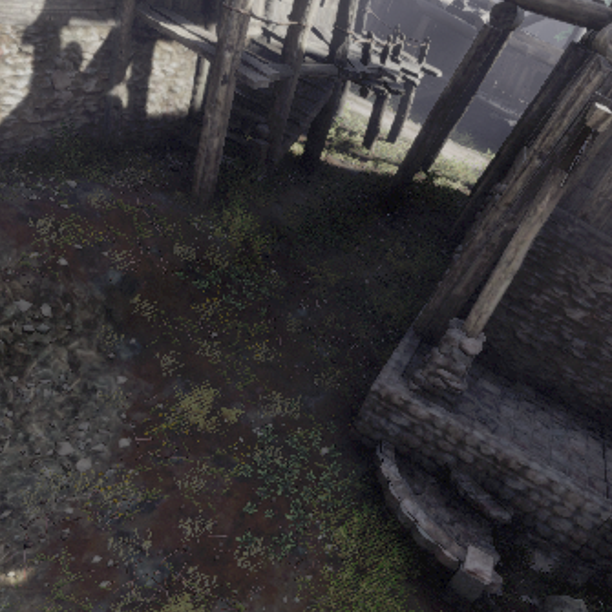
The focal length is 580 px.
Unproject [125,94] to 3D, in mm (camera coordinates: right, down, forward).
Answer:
(-3357, -3943, 11679)

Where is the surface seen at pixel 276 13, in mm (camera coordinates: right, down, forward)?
(-656, -7206, 15269)

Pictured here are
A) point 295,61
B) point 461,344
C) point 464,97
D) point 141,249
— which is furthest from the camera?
point 464,97

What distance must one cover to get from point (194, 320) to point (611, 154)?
7207 millimetres

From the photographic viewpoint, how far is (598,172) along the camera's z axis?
8.96m

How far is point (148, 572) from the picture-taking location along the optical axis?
23.2 feet

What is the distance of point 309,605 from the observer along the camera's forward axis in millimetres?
7260

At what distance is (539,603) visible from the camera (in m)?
8.05

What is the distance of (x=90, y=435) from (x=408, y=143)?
17648 millimetres

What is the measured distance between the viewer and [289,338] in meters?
10.8

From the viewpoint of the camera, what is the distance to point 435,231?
1549 cm

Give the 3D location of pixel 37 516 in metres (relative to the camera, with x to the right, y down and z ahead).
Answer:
(-3.26, 2.60, 7.24)

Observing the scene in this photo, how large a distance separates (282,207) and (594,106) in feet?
25.1

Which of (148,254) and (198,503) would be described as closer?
(198,503)

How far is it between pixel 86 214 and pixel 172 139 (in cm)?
417

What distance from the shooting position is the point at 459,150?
24317 millimetres

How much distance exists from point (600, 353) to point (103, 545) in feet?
27.6

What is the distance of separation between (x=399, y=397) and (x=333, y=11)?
13606 mm

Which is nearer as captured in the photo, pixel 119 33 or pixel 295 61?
pixel 119 33

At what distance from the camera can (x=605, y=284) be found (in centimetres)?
943

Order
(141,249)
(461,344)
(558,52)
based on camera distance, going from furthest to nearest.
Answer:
(558,52), (141,249), (461,344)

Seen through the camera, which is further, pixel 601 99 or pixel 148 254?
pixel 148 254

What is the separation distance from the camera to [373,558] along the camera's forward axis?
302 inches
